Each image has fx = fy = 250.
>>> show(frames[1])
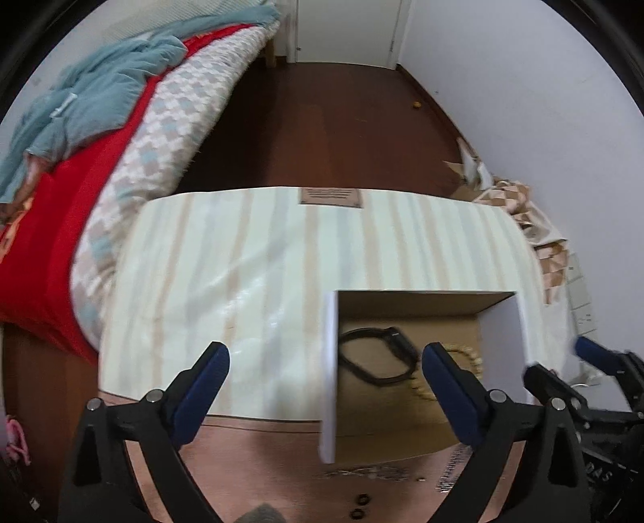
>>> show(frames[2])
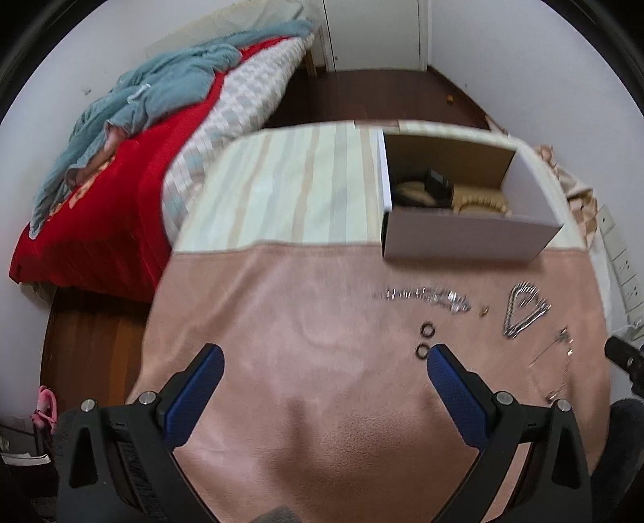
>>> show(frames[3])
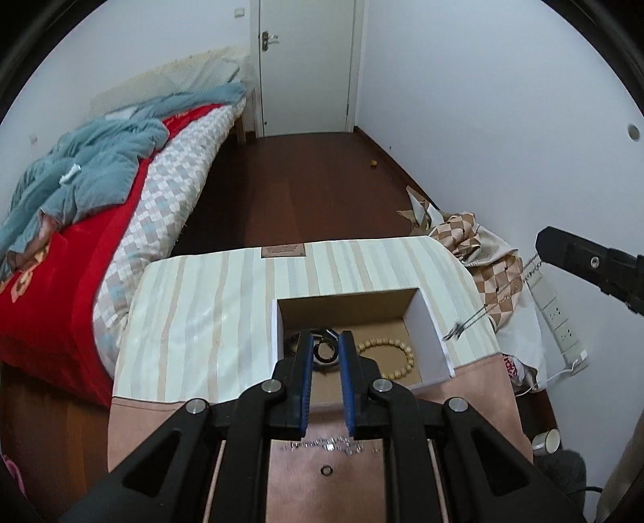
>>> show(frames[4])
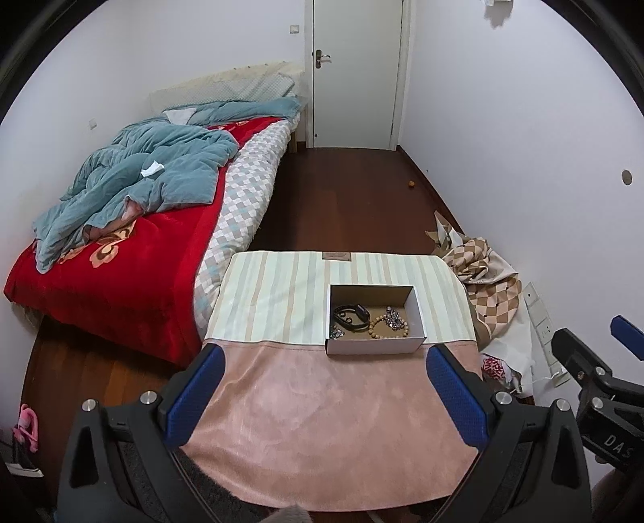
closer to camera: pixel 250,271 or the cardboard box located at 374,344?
cardboard box located at 374,344
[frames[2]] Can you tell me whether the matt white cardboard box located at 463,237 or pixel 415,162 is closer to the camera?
matt white cardboard box located at 463,237
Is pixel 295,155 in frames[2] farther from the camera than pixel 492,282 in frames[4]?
no
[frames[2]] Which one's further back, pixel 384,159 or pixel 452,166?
pixel 452,166
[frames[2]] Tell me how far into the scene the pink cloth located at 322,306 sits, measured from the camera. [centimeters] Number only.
21.6
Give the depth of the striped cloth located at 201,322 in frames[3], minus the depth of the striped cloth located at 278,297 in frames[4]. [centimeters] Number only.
-21.9
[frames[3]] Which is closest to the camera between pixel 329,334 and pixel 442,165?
pixel 329,334
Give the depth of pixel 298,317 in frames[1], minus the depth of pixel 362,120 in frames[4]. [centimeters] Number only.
-179.3
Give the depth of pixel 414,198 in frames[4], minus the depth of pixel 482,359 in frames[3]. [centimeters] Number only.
135.0
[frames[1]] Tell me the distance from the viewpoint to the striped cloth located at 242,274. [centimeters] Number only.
23.7
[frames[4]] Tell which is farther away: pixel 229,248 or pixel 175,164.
pixel 175,164
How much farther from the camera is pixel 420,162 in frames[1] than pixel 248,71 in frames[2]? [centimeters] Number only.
41.7
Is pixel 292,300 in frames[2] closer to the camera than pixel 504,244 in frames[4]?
yes
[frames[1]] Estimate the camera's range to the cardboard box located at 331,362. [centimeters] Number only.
14.5
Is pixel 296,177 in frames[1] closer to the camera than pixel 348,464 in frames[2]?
no
